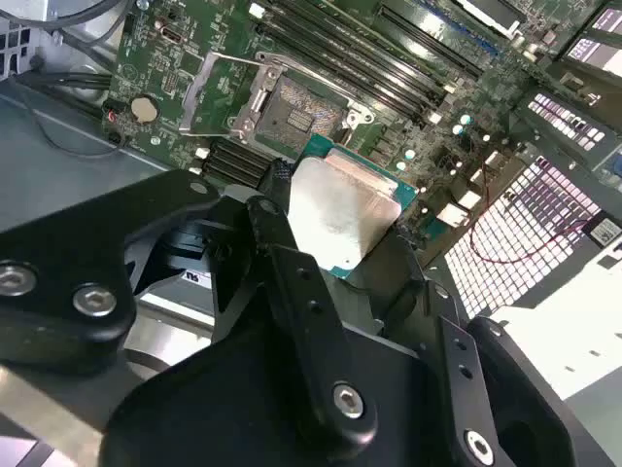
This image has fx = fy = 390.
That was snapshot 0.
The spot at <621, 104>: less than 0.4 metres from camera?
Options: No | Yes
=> Yes
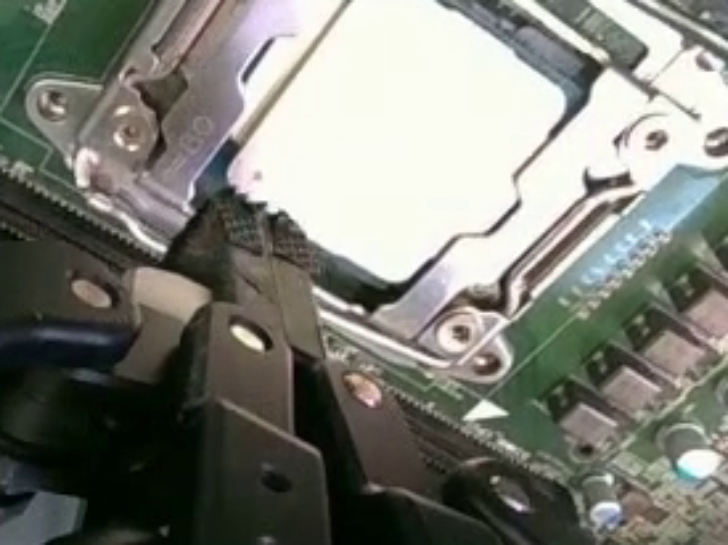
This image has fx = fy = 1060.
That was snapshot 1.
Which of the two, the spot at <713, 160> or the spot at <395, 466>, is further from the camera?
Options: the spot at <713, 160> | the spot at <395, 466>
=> the spot at <713, 160>
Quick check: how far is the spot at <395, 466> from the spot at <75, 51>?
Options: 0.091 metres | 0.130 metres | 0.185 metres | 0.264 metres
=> 0.091 metres
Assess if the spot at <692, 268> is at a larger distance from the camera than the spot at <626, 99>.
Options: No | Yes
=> Yes
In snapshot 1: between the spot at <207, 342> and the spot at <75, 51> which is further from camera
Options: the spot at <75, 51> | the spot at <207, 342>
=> the spot at <75, 51>
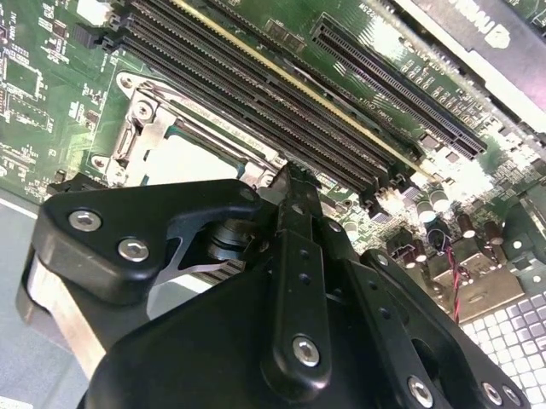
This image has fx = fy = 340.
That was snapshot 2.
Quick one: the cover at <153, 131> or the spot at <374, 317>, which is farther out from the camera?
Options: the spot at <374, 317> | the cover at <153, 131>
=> the cover at <153, 131>
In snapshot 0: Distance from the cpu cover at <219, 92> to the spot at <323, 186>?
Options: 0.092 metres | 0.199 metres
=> 0.199 metres
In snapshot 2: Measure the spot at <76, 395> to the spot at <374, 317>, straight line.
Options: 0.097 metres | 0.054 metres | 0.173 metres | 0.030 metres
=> 0.173 metres
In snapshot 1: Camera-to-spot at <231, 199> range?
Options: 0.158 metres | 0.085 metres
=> 0.158 metres
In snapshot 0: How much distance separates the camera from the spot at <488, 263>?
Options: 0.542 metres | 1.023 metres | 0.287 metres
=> 0.287 metres
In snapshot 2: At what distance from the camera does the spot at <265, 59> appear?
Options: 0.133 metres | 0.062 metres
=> 0.133 metres
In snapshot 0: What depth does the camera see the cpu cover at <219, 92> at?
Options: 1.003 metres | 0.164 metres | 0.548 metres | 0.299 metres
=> 0.299 metres
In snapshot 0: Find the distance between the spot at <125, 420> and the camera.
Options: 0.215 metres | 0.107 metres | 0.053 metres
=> 0.053 metres
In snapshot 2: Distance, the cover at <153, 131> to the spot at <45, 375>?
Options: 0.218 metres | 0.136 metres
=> 0.136 metres
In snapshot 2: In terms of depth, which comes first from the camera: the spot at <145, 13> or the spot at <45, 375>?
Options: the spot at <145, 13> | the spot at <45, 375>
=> the spot at <145, 13>
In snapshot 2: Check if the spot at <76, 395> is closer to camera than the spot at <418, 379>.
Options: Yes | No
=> No
